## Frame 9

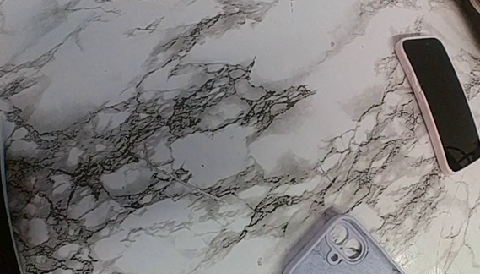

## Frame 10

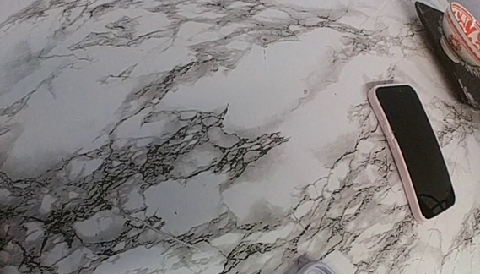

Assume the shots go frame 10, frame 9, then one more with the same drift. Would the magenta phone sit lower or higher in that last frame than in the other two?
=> higher
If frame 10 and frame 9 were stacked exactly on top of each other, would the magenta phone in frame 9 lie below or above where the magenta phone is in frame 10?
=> above
